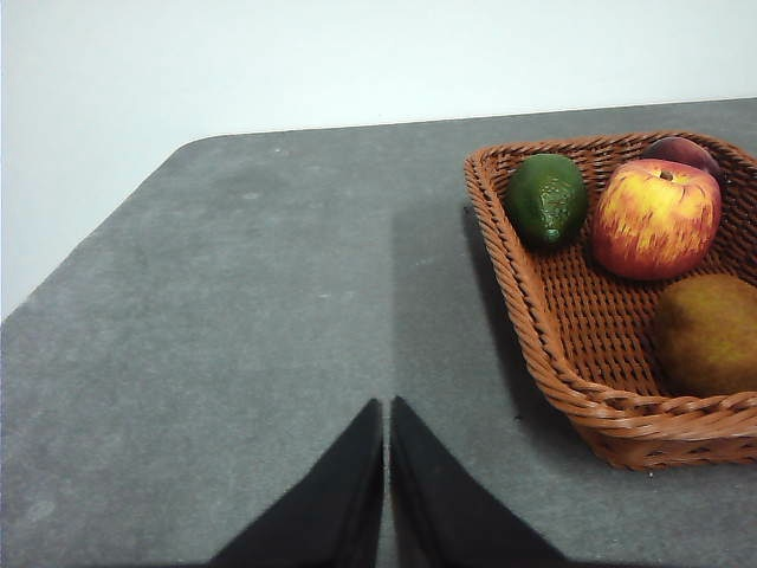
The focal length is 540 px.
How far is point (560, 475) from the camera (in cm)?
23.9
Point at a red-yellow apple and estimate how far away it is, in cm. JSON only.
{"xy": [657, 218], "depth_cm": 30.3}
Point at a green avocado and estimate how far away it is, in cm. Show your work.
Location: (547, 197)
Edges: (529, 157), (565, 244)
Span in the image = √((565 − 529)² + (244 − 157)²) = 94 px
Actual span ≈ 6.7 cm
Depth = focal length × actual span ÷ span in the image = 540 × 6.7 ÷ 94 = 38.5 cm
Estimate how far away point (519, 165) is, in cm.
39.0
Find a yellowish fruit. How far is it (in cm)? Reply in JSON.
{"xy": [710, 335], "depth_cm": 23.8}
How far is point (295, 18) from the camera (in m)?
0.63
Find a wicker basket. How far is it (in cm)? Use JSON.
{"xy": [544, 343], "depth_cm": 22.7}
